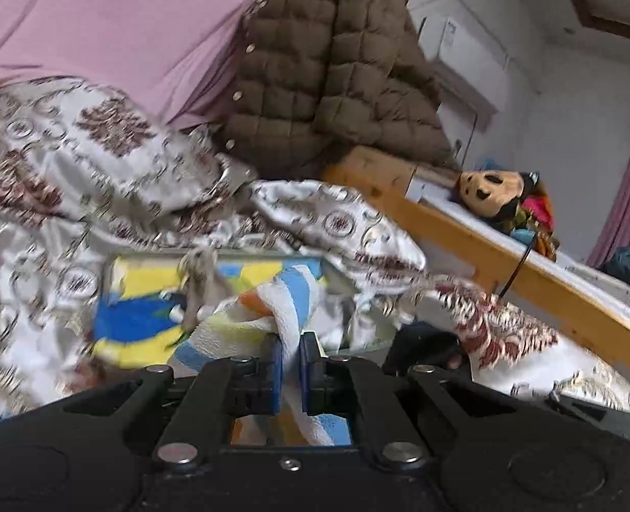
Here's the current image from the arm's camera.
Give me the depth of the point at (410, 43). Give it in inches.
39.7 in
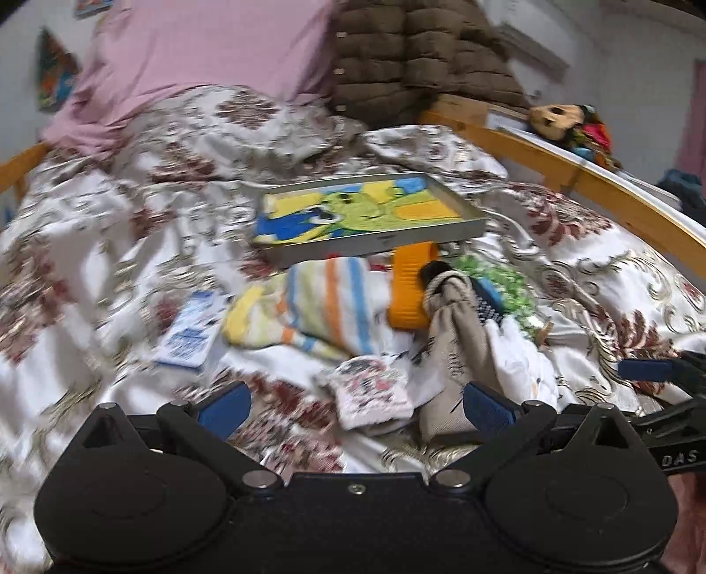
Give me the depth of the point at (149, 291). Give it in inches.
13.1 in
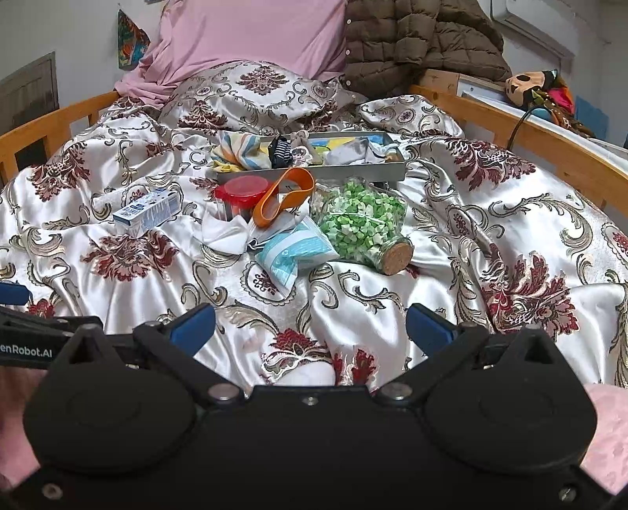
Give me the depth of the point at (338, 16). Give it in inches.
41.1 in
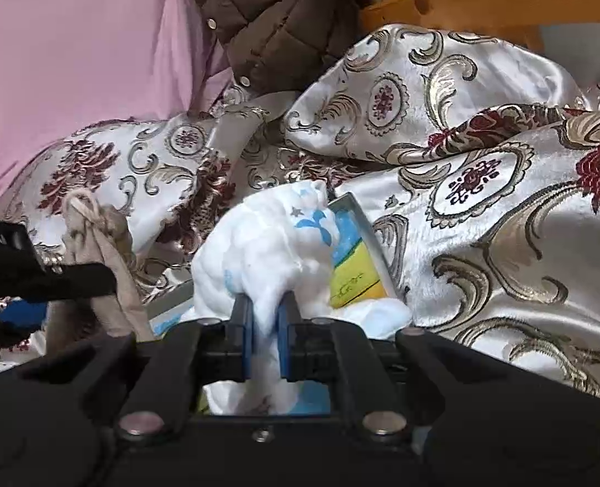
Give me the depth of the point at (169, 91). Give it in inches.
35.2 in
